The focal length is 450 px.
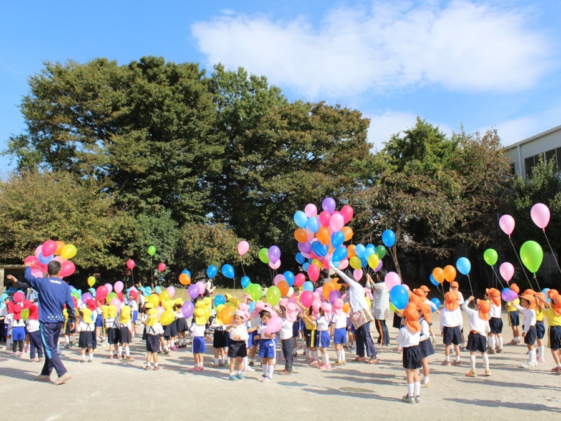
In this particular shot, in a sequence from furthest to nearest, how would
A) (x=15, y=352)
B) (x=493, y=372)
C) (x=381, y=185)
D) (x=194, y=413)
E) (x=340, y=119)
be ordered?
(x=340, y=119), (x=381, y=185), (x=15, y=352), (x=493, y=372), (x=194, y=413)

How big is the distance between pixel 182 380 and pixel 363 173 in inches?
735

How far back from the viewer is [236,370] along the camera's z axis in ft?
29.0

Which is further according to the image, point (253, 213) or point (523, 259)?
point (253, 213)

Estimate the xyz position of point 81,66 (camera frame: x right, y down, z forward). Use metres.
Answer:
(-11.24, -8.13, 25.78)

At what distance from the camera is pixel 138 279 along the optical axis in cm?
2787

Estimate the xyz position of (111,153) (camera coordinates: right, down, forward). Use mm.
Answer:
(-9316, -3126, 25116)

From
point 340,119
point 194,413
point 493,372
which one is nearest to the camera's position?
point 194,413

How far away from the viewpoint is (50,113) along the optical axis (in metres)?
25.1

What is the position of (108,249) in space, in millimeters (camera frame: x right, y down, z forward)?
(-9595, 2186, 25403)

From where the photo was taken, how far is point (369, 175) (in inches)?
975

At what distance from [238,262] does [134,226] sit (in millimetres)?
6159

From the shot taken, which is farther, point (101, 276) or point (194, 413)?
point (101, 276)

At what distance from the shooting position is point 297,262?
29438 mm

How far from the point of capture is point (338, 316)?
913 cm

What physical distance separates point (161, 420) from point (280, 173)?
22.1 meters

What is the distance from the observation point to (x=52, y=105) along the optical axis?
24.9 m

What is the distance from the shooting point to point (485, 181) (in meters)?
22.8

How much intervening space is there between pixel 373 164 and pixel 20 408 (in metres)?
21.0

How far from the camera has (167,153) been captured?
2602 cm

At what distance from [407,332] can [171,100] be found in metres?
22.6

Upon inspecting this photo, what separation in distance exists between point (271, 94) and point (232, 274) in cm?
1799
